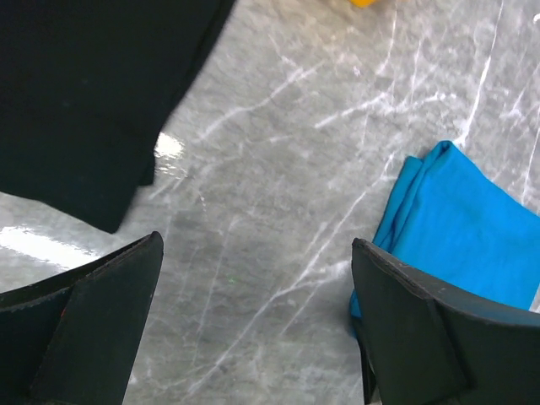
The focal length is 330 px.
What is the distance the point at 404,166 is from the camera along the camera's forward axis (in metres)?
0.32

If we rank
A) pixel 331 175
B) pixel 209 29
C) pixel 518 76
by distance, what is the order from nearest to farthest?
1. pixel 209 29
2. pixel 331 175
3. pixel 518 76

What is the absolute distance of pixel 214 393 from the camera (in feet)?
0.90

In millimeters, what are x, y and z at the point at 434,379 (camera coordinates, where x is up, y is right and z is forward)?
(-40, 38, 74)

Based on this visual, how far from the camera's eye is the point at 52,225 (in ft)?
0.74

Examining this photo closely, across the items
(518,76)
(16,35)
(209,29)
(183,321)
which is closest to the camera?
(16,35)

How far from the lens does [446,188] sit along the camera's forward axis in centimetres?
31.8

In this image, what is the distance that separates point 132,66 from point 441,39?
296 millimetres

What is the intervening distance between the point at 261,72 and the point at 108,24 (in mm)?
113

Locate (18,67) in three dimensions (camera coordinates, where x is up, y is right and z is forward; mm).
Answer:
(82, -149, 195)

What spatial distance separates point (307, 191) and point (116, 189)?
0.15 metres

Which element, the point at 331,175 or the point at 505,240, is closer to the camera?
the point at 331,175

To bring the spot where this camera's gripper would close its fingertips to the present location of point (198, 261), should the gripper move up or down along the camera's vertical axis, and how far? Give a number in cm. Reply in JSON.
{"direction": "down", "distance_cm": 2.7}

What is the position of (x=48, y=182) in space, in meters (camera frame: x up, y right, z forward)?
(0.014, -0.137, 0.204)

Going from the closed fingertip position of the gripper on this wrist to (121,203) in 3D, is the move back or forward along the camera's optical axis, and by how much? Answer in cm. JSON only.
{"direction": "forward", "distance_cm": 7.3}

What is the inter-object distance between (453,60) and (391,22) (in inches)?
3.29

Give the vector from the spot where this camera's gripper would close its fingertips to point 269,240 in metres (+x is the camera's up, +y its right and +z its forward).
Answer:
(-0.012, 0.007, 0.131)

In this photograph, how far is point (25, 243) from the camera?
220 millimetres

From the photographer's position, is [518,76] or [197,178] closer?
[197,178]

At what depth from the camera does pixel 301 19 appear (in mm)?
275

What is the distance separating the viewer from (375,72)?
30.4 cm

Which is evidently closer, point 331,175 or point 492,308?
point 492,308

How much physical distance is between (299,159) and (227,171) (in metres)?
0.06

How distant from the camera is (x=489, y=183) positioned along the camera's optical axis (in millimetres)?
349

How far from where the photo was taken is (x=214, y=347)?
0.889 feet

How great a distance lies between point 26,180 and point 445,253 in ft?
1.17

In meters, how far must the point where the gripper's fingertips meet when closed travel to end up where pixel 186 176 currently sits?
0.12
